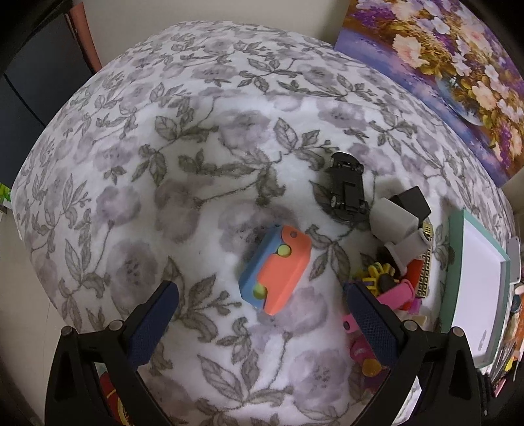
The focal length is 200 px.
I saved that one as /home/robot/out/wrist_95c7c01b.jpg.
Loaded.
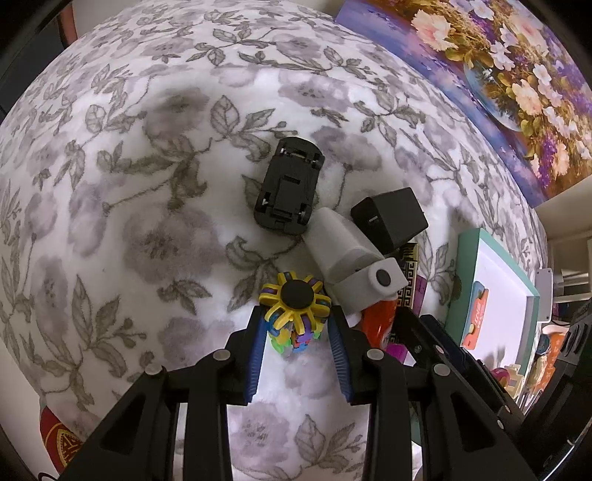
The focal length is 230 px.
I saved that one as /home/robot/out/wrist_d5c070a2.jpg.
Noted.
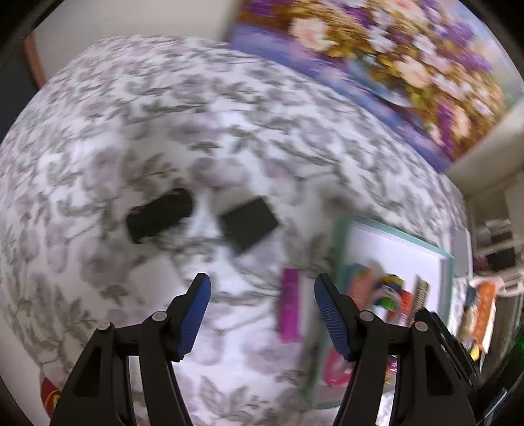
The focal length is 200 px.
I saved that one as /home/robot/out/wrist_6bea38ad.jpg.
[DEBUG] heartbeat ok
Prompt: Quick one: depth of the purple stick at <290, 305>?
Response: 0.189 metres

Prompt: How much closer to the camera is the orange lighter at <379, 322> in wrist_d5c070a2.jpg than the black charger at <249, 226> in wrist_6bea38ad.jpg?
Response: 0.054 metres

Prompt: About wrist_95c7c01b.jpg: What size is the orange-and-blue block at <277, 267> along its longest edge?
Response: 0.068 metres

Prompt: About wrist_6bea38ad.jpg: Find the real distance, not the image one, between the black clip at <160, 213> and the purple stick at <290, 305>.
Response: 0.153 metres

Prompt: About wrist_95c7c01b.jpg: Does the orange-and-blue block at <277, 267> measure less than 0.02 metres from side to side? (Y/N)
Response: N

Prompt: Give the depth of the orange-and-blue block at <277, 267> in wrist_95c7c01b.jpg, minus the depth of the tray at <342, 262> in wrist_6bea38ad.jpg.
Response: -0.044 metres

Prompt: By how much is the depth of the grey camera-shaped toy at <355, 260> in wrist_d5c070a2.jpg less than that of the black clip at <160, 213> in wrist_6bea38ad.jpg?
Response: 0.048 metres

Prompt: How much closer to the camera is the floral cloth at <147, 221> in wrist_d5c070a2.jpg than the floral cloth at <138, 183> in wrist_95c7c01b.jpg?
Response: 0.049 metres

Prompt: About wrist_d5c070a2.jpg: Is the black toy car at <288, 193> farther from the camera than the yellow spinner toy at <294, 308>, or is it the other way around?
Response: The black toy car

